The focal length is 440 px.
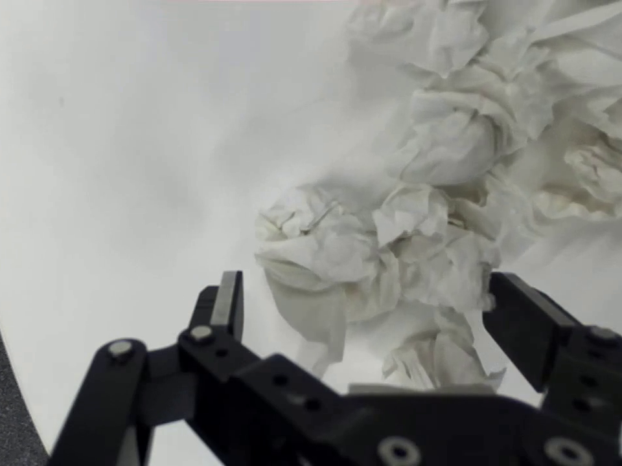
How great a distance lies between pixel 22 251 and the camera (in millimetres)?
163

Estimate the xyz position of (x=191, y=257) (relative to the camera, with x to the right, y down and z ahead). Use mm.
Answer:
(-47, 10, 172)

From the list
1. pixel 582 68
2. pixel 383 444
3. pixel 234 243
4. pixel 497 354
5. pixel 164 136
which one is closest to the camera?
pixel 383 444

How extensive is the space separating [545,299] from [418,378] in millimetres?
64

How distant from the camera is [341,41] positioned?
0.145 meters

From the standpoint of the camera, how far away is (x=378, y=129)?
0.520 feet

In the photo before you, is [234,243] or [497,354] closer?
[234,243]

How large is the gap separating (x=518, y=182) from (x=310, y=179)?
7.0 centimetres

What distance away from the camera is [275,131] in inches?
6.09

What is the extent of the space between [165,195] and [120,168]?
0.71 inches

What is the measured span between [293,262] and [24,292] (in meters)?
0.113

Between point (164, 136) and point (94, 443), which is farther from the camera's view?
point (164, 136)

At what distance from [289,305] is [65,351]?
10.8 centimetres

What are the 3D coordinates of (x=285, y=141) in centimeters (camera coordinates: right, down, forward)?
(-0.9, -3.3, 15.7)

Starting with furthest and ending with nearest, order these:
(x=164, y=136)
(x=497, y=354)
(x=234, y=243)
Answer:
(x=497, y=354), (x=234, y=243), (x=164, y=136)

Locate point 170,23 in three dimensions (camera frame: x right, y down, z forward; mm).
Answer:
(-45, -66, 137)

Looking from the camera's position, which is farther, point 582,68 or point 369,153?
point 369,153

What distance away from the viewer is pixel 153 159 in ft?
0.506

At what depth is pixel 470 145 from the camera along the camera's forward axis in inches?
5.45

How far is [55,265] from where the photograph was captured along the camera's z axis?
0.167 meters

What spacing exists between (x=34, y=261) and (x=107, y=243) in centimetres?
3.1

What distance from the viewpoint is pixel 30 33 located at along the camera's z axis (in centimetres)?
13.3

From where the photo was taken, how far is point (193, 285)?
177 millimetres
